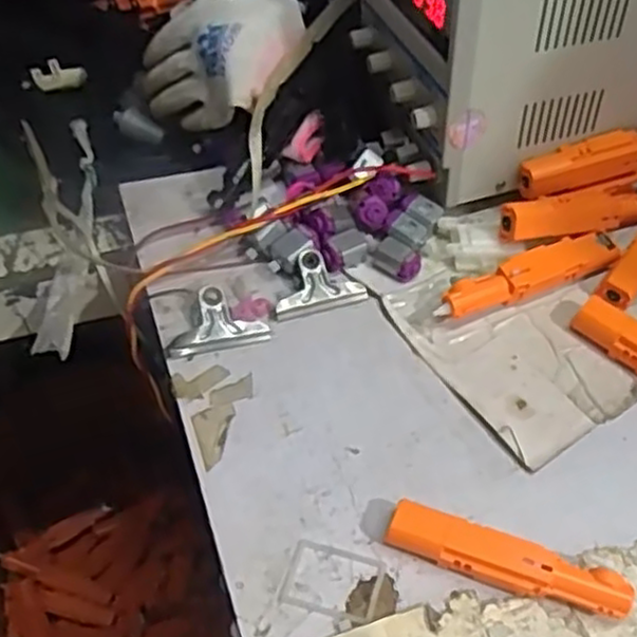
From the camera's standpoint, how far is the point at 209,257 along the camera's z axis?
0.462 m

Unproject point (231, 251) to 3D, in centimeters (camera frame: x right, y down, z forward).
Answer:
(-4.9, -3.7, 46.4)

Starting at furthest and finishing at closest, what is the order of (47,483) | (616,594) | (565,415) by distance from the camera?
(47,483) > (565,415) > (616,594)

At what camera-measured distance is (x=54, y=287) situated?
482mm

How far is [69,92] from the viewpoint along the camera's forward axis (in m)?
0.600

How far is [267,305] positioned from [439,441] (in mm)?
126

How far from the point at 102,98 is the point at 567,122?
13.16 inches

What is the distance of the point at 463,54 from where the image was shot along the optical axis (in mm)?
408

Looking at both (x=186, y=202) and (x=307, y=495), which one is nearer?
(x=307, y=495)

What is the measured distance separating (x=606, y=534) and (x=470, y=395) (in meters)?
0.105

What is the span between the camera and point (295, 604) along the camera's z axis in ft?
1.134

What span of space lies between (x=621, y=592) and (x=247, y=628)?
176 mm

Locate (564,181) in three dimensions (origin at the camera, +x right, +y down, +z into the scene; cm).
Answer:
(15.4, -8.5, 46.4)

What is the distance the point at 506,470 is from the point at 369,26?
0.295 meters

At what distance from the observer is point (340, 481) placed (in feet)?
1.254

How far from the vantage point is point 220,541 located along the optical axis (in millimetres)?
365

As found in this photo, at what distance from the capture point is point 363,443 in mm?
395

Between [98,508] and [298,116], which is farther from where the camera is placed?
[98,508]

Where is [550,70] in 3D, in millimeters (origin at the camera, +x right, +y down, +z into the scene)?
(133, -140, 431)

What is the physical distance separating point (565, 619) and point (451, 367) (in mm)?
152

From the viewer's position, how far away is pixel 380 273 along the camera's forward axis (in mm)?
460

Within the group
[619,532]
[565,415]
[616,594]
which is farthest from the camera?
[565,415]

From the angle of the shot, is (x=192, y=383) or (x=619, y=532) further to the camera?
(x=192, y=383)
